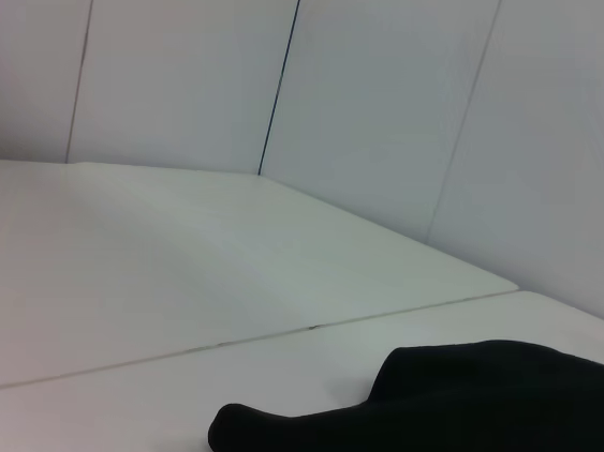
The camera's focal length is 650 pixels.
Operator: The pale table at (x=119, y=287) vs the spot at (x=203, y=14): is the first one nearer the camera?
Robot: yep
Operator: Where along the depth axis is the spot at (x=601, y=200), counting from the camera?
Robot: 85.7 cm
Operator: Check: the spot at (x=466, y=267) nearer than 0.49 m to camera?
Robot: nope
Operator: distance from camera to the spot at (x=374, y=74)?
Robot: 105.9 cm
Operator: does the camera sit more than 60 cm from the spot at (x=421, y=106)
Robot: yep
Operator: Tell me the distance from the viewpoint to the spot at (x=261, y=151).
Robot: 118.8 cm
